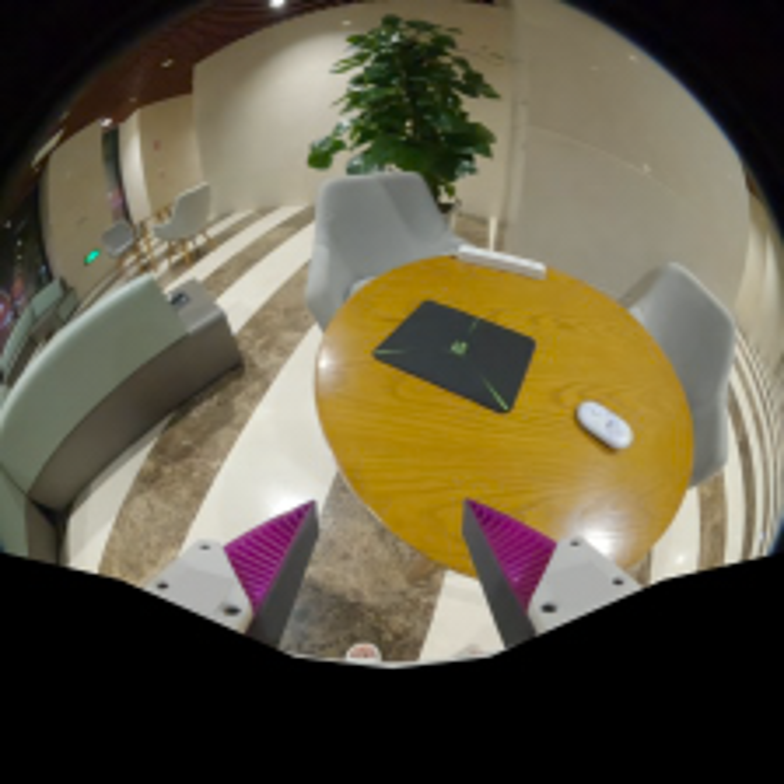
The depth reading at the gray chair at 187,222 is 2166 mm.
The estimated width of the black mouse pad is 241 mm.
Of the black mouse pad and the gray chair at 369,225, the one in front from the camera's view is the black mouse pad.
